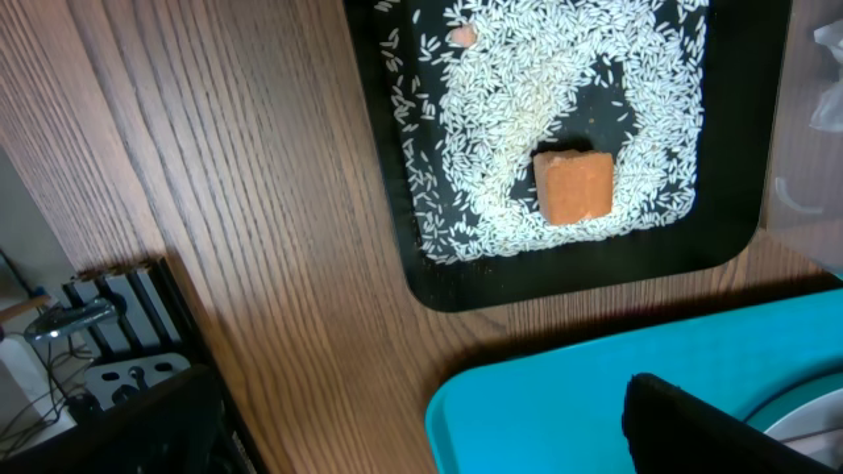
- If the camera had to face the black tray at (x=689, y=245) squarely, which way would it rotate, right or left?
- Right.
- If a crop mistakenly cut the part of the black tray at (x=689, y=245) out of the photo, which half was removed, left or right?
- Right.
